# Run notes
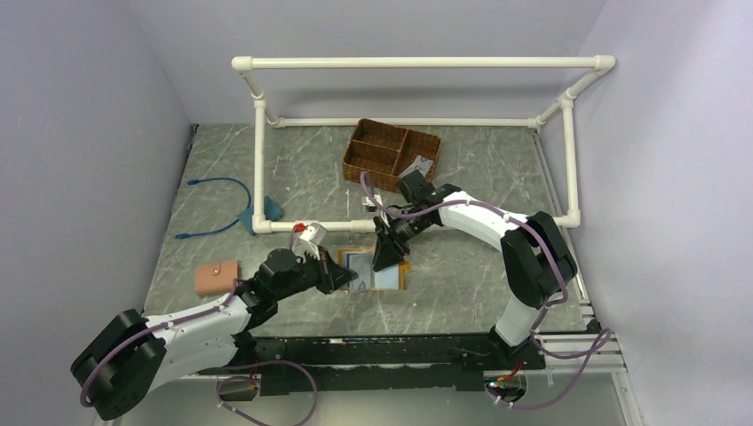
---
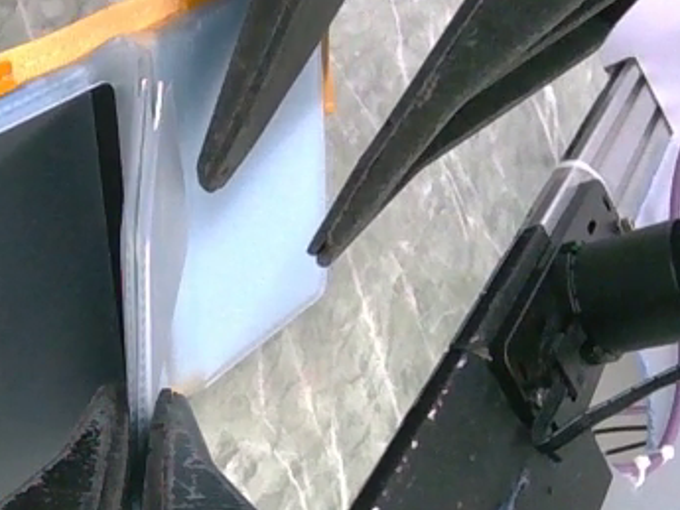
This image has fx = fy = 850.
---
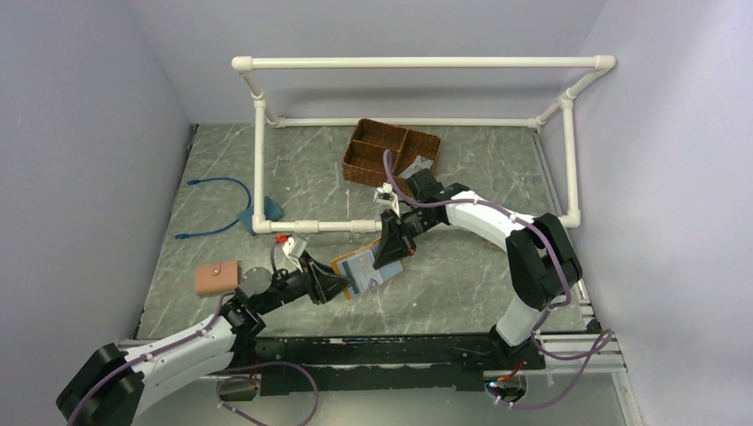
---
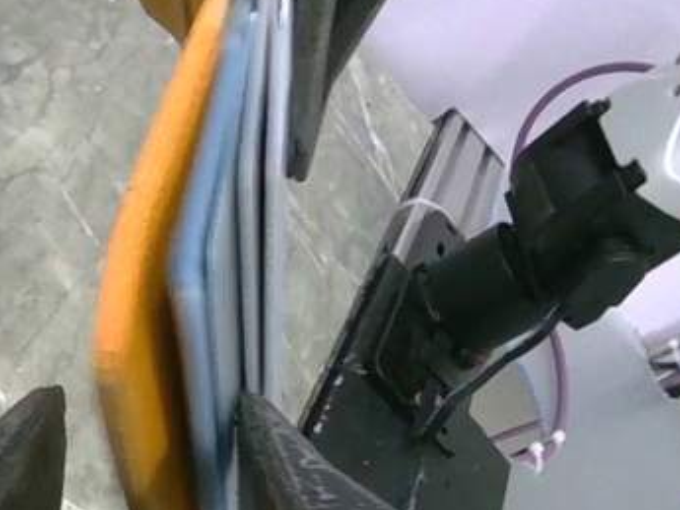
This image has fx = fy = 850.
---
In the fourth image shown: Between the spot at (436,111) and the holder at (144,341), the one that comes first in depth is the holder at (144,341).
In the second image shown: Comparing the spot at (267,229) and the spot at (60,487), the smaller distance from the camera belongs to the spot at (60,487).
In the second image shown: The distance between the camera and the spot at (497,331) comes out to 0.433 m.
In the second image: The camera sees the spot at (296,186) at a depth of 0.214 m.
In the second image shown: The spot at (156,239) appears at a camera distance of 0.158 m.
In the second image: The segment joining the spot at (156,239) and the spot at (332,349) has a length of 0.183 m.
